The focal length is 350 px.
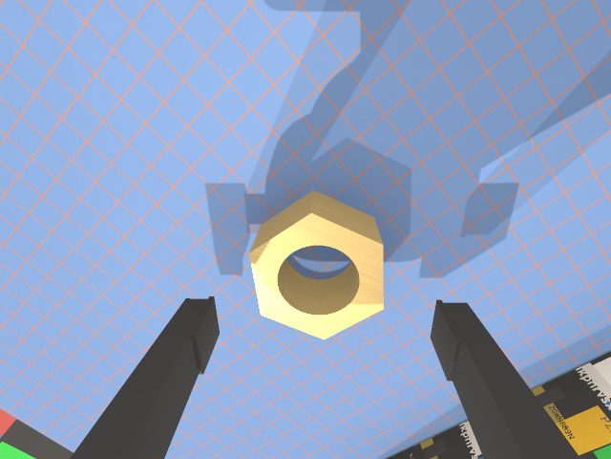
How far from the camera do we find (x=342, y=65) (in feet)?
0.32

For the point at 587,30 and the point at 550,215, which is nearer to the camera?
the point at 587,30

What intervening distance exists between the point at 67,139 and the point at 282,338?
10.3 cm

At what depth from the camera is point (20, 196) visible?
12.0cm

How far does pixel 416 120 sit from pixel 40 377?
0.620 feet

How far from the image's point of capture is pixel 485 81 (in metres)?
0.10

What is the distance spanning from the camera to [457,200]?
113mm

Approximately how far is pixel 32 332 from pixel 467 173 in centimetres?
17.9

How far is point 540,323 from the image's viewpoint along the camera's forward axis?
131mm

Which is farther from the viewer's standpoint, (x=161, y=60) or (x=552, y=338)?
(x=552, y=338)

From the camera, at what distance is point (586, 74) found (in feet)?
0.31

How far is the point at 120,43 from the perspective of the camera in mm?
99

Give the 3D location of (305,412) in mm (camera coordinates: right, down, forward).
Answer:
(0, 83, 157)

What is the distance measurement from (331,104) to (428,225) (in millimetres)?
51

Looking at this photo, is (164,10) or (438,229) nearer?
(164,10)

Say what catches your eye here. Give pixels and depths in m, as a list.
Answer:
- nut (319, 296): 0.118 m

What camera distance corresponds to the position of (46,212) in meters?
0.12

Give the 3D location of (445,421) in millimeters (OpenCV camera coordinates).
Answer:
(62, 85, 155)
